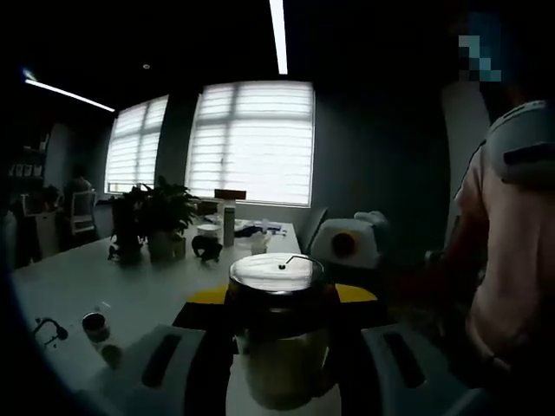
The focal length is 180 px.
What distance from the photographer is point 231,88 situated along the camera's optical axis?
2222 millimetres

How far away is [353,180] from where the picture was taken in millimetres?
2082

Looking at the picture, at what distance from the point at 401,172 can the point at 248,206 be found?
2.025 metres

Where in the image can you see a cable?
[62,333]

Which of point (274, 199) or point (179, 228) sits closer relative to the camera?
point (179, 228)

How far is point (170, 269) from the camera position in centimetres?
59.3

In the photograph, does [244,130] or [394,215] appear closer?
[394,215]

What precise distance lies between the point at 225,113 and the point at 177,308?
2.516 m

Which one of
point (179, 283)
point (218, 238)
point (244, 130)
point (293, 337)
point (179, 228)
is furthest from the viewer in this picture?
point (244, 130)

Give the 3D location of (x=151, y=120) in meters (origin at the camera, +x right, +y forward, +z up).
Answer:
(-2.301, 2.305, 1.483)

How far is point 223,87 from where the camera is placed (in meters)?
2.226

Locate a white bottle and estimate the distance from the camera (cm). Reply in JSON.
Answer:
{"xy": [228, 221], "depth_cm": 100.4}

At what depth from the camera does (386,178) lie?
1.984 meters

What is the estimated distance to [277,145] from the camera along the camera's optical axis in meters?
2.260

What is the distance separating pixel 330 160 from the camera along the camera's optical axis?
2126 mm

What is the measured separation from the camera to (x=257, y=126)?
225.4 cm

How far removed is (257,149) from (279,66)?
113.1 cm

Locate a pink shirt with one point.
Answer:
[512, 260]

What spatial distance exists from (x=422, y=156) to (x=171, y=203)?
273.7cm

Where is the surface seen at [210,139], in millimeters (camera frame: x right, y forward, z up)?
(-1022, 2293, 924)
